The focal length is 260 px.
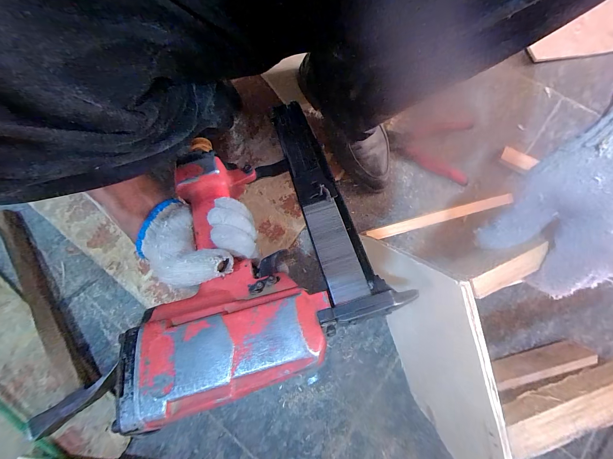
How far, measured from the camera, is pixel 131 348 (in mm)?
198

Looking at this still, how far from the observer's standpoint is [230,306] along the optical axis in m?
0.219

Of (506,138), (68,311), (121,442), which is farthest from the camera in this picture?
(506,138)

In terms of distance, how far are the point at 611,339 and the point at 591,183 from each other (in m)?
0.472

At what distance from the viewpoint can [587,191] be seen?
0.556ft

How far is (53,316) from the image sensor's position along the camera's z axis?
1.466 feet

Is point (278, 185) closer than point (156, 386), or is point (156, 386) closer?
point (156, 386)

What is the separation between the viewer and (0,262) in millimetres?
469

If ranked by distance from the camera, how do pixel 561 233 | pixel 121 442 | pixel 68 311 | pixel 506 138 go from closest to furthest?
1. pixel 561 233
2. pixel 121 442
3. pixel 68 311
4. pixel 506 138

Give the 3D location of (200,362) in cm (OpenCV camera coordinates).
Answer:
(-7.6, 9.6, 18.9)

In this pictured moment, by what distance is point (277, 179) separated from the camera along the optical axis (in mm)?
506

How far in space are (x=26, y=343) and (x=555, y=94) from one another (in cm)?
112.4

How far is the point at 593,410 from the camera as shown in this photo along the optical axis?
21.1cm

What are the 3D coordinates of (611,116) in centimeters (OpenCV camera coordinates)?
(20.2, -7.5, 17.5)

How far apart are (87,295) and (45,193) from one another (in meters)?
0.404

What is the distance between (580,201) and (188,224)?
32.4 cm

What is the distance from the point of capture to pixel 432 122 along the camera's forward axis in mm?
551

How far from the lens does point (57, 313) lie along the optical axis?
1.478 feet

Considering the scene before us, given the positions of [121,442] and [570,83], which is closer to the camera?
[121,442]

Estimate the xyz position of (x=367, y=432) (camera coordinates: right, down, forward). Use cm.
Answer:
(9.7, 32.2, 41.7)

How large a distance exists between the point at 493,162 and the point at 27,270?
893 millimetres

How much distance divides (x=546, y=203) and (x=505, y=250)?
4.3 cm

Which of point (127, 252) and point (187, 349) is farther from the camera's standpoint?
point (127, 252)
